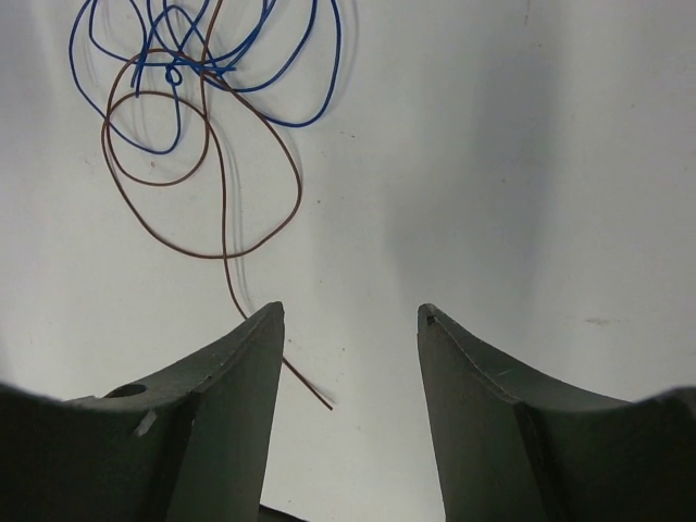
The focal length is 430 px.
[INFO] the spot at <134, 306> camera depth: 319 mm
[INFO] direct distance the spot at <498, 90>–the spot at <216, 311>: 210 mm
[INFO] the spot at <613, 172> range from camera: 161 mm
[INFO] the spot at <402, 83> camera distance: 189 mm
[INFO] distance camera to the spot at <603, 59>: 154 mm
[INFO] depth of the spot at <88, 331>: 358 mm
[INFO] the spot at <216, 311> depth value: 279 mm
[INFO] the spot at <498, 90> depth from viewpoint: 172 mm
